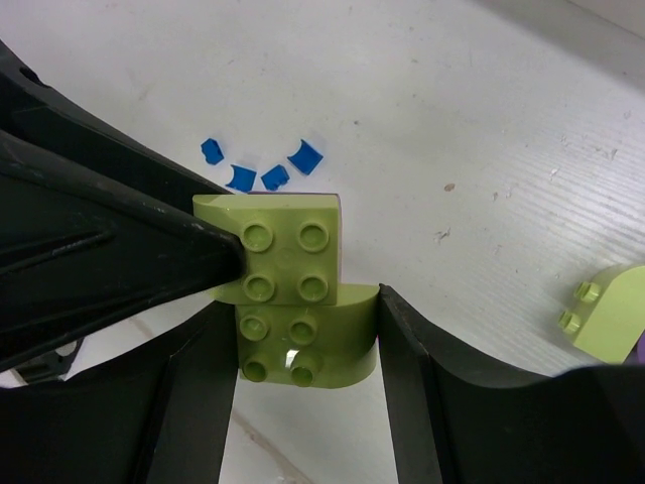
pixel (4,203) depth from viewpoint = 9.1 cm.
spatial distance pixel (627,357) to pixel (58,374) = 39.7 cm.
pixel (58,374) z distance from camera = 33.6 cm.
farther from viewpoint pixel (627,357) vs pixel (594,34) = Pixel (594,34).
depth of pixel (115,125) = 32.8 cm.
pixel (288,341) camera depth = 12.8 cm.
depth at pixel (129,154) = 12.3 cm.
